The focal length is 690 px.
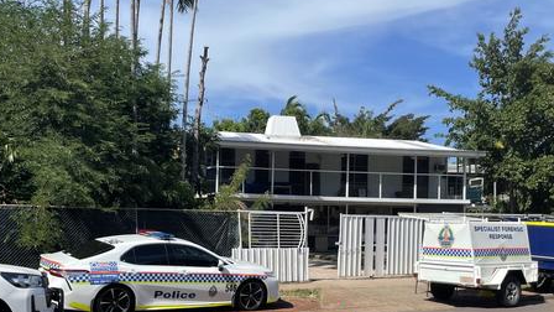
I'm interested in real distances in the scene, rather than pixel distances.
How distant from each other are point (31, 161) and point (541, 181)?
2262 centimetres

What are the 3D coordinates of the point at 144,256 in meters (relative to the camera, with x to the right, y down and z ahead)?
(-2.34, 1.78, 12.02)

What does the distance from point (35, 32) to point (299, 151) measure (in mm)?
16824

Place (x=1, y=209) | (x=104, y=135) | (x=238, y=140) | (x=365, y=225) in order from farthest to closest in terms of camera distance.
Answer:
(x=238, y=140) → (x=365, y=225) → (x=104, y=135) → (x=1, y=209)

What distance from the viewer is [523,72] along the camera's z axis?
107ft

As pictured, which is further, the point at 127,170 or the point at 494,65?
the point at 494,65

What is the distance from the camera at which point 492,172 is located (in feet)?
107

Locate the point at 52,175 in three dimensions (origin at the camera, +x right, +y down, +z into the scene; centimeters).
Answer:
(-451, 39, 1372)

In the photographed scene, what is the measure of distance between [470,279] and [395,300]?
6.20ft

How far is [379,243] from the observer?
19.8 meters

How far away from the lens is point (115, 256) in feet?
38.2

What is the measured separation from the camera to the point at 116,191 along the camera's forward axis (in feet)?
53.7

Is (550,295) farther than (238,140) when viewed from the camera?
No

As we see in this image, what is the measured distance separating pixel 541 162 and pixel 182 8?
1657 cm

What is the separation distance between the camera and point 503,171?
31.2m

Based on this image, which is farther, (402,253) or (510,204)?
(510,204)

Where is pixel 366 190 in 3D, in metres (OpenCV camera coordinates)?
(4.22, 1.61, 32.43)

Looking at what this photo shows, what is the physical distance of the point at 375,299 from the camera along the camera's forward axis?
1586 cm

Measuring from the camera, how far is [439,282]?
616 inches

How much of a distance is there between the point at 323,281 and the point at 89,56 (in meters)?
8.41

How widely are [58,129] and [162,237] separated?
183 inches

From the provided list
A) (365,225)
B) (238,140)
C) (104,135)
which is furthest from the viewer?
(238,140)

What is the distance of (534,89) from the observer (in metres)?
31.4
